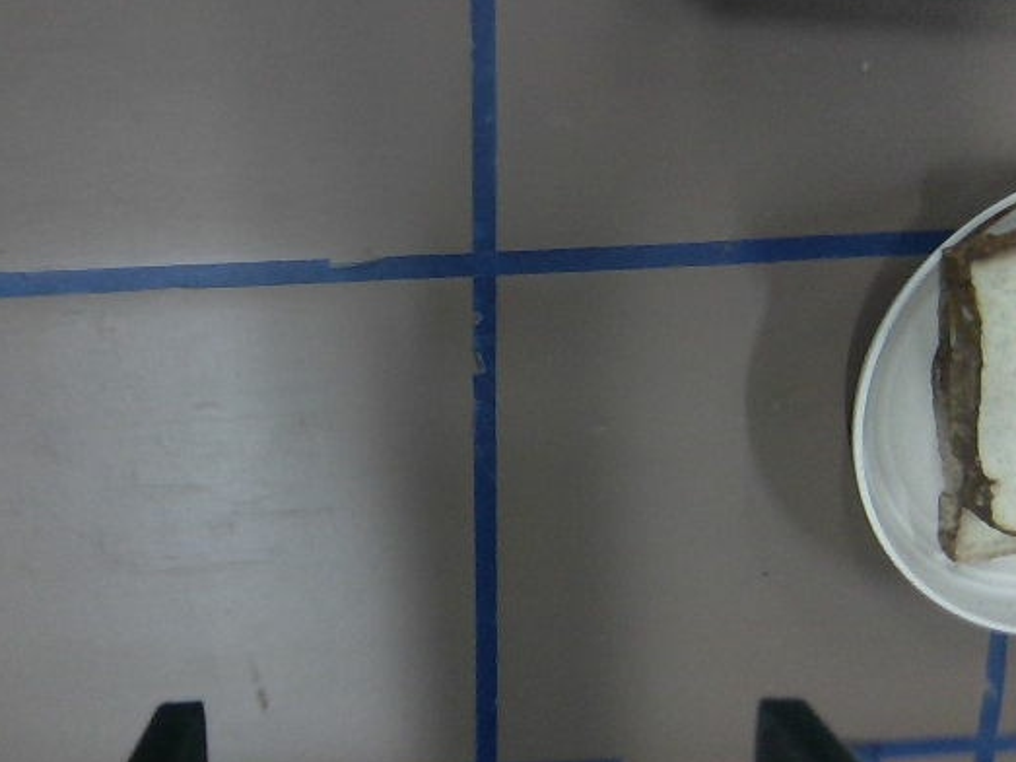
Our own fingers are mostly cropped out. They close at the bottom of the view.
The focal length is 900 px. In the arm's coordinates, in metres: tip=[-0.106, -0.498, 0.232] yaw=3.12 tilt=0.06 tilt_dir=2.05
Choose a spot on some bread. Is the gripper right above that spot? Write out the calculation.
Bread: at (978, 296)
Spot straight below the gripper: (418, 443)
Offset right in the image ≈ 0.206 m
Offset up in the image ≈ 0.061 m
Image right, in the arm's axes = (cos(yaw), sin(yaw)) = (cos(3.12), sin(3.12)) = (-1.000, 0.022)
Image up, in the arm's axes = (-sin(yaw), cos(yaw)) = (-0.022, -1.000)
Move = offset right × image right + offset up × image up = 0.206 × (-1.000, 0.022) + 0.061 × (-0.022, -1.000) = (-0.207, -0.056) m
New position = tip + move = (-0.106, -0.498) + (-0.207, -0.056) = (-0.313, -0.554) m
Distance to move = √((-0.207)² + (-0.056)²) = 0.214 m
Lined up (within 0.02 m)? 0.214 ≥ 0.02, so no
